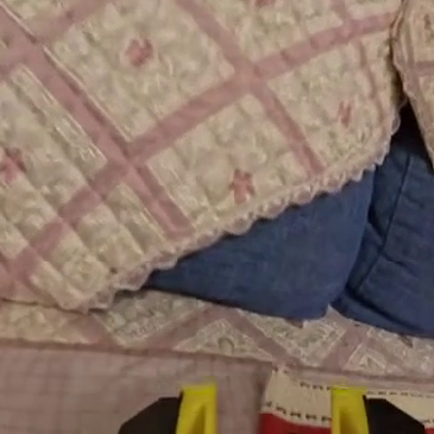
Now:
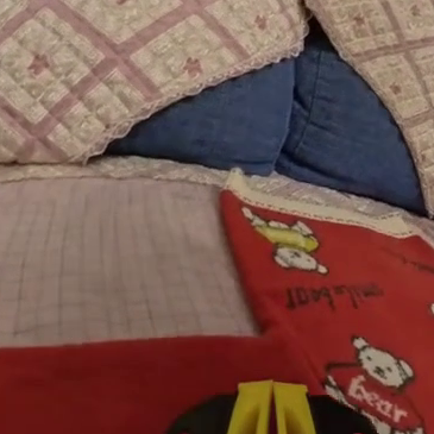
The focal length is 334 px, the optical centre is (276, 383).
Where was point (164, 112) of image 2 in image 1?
[195, 255]
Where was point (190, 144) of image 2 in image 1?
[229, 290]
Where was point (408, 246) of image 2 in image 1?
out of view
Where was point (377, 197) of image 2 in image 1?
out of view
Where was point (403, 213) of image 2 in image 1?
out of view
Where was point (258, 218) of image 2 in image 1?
out of view
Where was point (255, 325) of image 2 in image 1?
out of view
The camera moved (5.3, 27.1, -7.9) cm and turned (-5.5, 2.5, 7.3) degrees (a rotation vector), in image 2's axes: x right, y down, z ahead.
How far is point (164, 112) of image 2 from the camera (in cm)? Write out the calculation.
Same point in image 1: (195, 255)
Lens distortion: too large to triangulate
Depth ≈ 42.2 cm
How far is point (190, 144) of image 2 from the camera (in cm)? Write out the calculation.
Same point in image 1: (229, 290)
Lens distortion: too large to triangulate
Depth ≈ 49.5 cm
